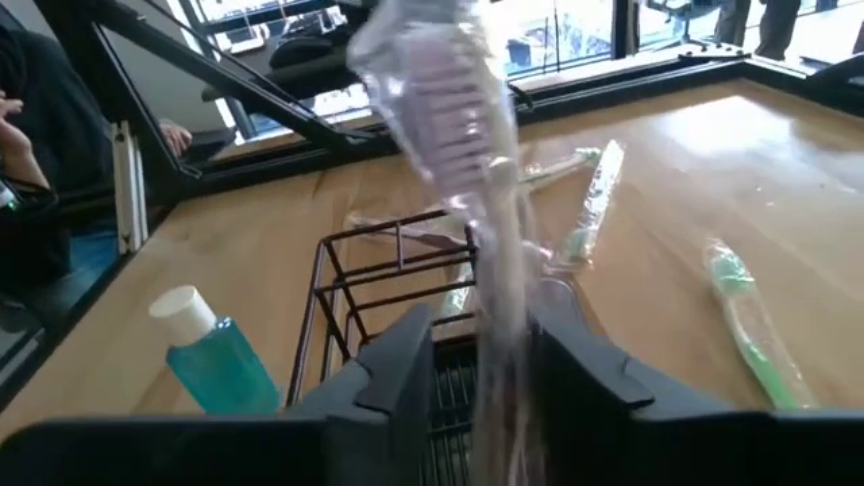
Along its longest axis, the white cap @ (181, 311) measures 2.7 centimetres.
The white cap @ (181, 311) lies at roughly 20.0 centimetres from the camera.
